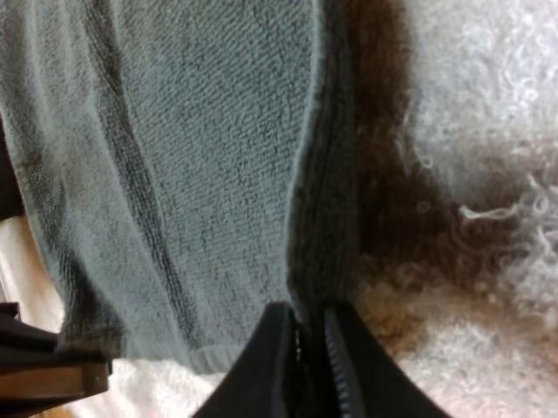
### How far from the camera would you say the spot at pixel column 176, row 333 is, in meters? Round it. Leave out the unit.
0.25

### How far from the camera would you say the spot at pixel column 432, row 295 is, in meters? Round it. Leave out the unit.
0.14

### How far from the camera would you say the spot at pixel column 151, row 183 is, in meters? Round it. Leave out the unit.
0.22

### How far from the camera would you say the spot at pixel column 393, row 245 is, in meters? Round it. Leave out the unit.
0.15

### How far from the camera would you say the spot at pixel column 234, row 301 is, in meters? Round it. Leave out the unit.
0.21

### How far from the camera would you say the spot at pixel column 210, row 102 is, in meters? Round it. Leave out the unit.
0.18

